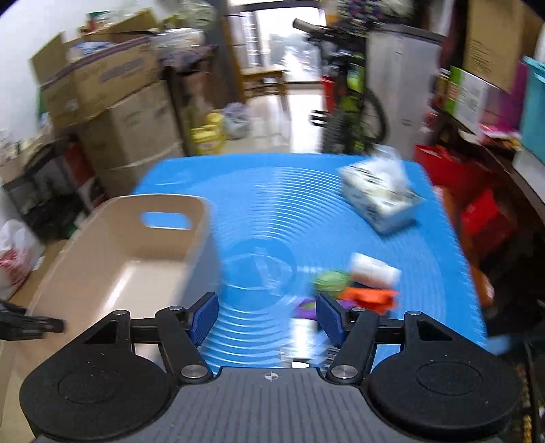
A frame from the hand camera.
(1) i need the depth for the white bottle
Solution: The camera sees the white bottle at a depth of 302 mm.
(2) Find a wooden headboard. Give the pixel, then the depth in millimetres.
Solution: The camera can't see the wooden headboard from here.
